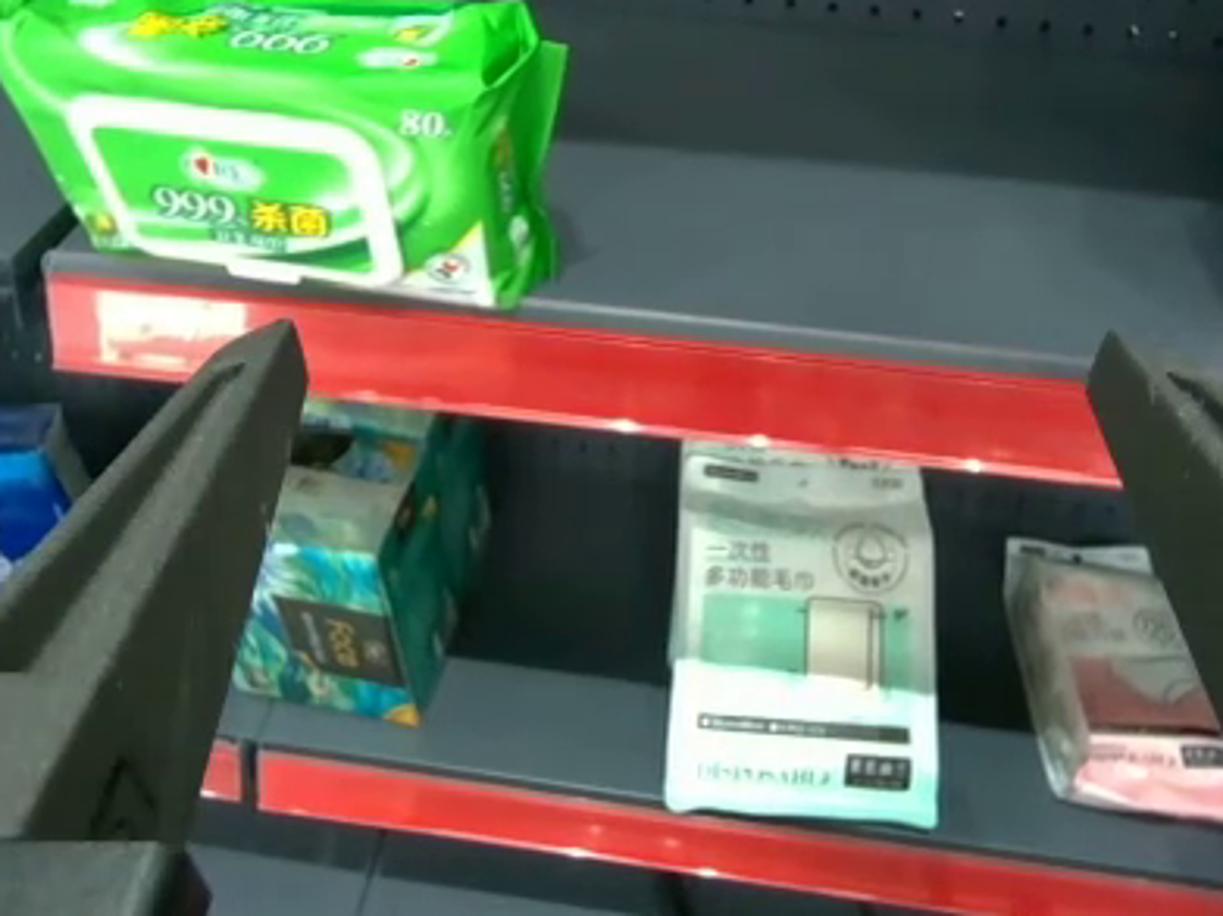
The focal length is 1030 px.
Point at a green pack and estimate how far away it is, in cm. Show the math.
Position in the image: (292, 135)
Opposite edges: (24, 115), (542, 156)
Apparent size = √((542 − 24)² + (156 − 115)²) = 520 px
True size ≈ 17.1 cm
Depth = focal length × true size / apparent size = 1030 × 17.1 / 520 = 33.9 cm
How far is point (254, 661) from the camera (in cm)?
62.4
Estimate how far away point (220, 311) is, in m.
0.379
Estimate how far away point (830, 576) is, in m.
0.656
